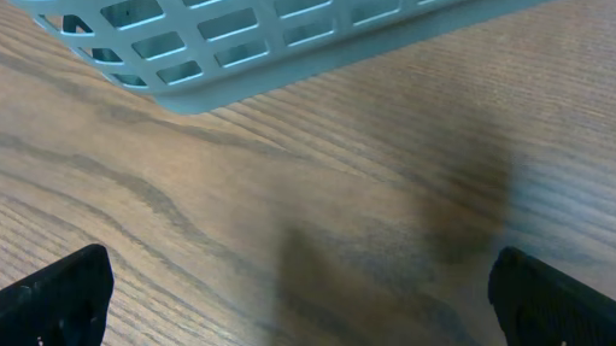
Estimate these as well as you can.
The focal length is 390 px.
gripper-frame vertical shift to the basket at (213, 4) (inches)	1.9 up
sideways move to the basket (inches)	1.4 to the left
